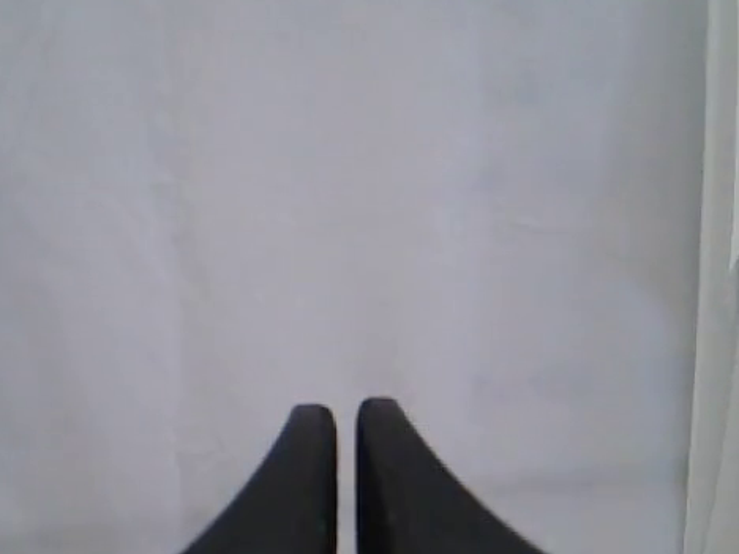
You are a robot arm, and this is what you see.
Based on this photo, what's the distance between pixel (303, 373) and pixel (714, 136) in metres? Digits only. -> 0.405
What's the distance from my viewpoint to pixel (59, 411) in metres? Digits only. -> 0.698
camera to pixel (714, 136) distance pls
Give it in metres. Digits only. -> 0.681
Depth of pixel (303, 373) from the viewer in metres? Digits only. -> 0.706
